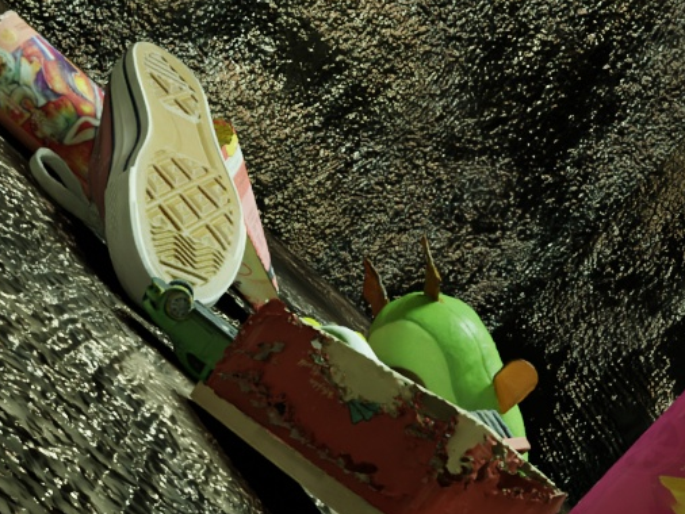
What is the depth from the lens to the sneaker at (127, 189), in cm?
78.5
